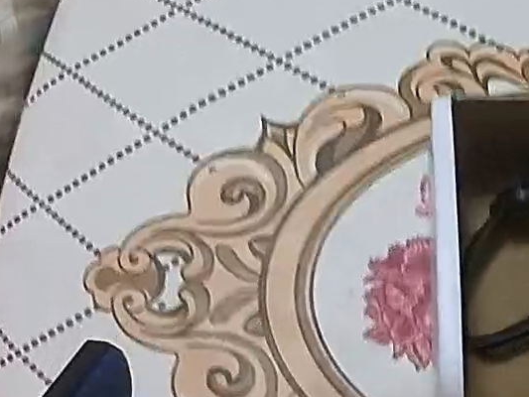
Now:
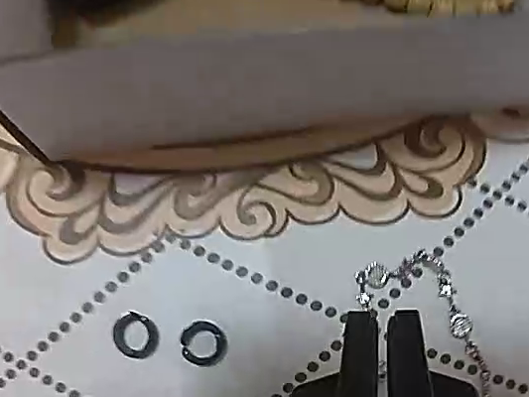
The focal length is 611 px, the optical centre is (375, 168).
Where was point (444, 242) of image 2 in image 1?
out of view
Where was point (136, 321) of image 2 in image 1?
out of view
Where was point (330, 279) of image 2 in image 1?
out of view
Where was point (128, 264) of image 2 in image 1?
out of view
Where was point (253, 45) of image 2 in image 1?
out of view
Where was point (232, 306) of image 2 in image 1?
out of view
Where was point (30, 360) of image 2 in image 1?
out of view
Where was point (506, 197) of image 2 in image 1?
out of view
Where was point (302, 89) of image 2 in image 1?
out of view
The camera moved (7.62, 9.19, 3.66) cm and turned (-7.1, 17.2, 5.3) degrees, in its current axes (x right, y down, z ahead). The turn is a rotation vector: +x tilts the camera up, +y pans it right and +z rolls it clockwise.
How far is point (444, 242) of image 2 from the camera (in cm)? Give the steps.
In image 1: out of view, so can't triangulate
Depth by eye ~ 19.6 cm
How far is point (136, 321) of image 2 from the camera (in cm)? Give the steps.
In image 1: out of view, so can't triangulate
Depth by eye ~ 16.9 cm
